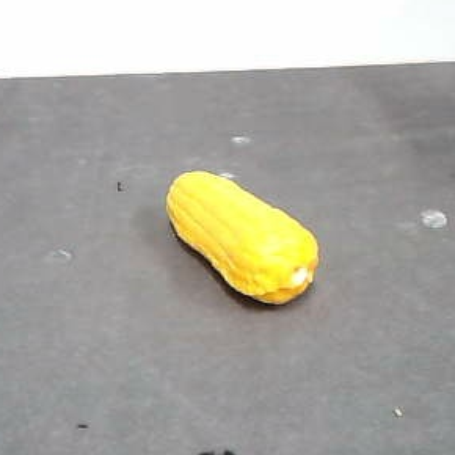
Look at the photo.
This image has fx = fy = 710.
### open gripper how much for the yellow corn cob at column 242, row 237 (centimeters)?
Something like 4.6 centimeters.

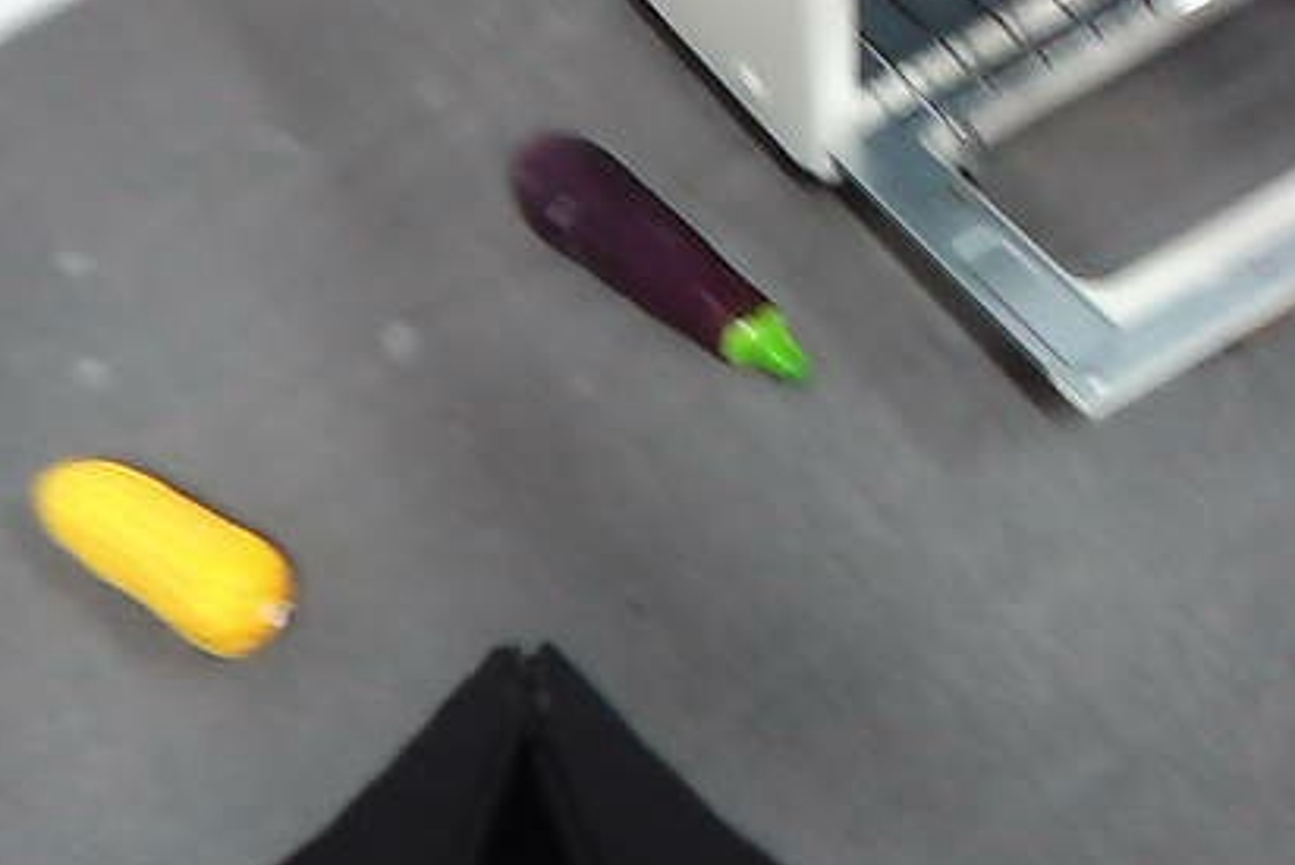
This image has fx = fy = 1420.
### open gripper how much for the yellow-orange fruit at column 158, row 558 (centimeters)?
Something like 4.5 centimeters.

